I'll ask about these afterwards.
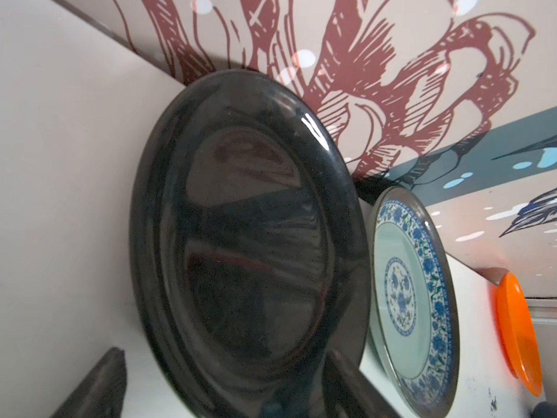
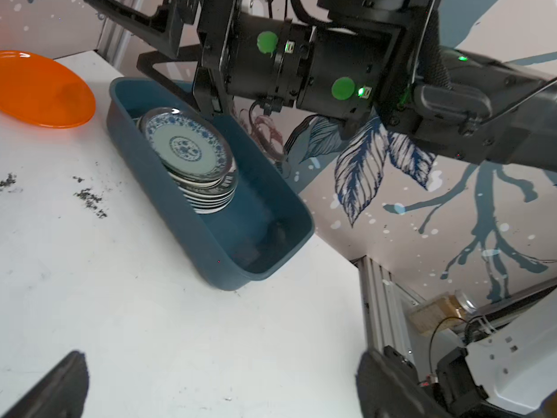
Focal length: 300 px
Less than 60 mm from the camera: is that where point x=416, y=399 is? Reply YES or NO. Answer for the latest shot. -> NO.
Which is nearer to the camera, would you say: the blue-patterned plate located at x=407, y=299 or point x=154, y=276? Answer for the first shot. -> point x=154, y=276
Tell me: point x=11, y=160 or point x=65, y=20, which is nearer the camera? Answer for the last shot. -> point x=11, y=160
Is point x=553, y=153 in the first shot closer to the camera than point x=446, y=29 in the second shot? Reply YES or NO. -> YES.
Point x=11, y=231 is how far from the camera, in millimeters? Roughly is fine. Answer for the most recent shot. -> 267
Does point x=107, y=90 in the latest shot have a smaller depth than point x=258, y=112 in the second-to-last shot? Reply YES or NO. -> NO.
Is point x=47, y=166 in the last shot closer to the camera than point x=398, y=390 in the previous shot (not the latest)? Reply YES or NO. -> NO.
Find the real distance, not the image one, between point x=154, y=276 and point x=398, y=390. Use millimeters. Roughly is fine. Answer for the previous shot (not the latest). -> 180
